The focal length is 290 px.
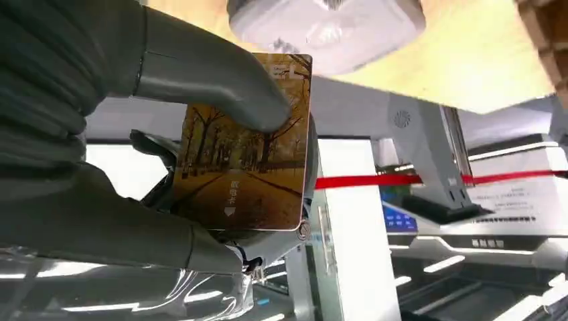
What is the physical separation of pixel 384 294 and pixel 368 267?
1.421ft

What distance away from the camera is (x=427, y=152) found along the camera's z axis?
53.35 inches

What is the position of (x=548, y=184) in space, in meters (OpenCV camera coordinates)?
(5.218, 0.437, 5.683)

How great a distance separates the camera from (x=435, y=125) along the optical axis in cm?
140.6

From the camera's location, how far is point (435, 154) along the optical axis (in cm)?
134.9

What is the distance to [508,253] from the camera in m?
6.264

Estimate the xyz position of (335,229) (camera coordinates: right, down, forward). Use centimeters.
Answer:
(59.0, 77.6, 336.2)

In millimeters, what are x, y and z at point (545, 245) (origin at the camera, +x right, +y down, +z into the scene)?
(5198, 1640, 5722)

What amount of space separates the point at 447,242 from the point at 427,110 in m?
7.372

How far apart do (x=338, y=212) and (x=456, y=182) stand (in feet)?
7.083

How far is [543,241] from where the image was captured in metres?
5.751

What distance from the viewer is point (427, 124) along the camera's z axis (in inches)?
54.30

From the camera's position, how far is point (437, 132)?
1.401 metres

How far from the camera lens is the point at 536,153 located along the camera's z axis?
5.555 meters

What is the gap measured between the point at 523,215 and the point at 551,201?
0.573 metres

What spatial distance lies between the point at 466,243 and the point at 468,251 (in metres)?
0.206

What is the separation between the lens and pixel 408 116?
142.7 centimetres

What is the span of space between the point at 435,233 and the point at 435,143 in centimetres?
748.3
